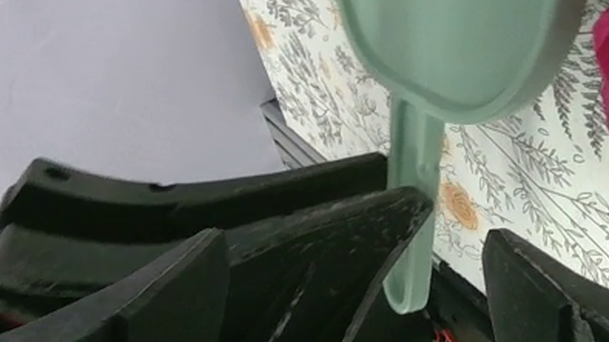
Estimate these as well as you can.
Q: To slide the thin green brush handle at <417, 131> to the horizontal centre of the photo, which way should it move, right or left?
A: Left
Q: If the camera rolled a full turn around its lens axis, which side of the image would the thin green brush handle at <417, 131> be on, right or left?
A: Right
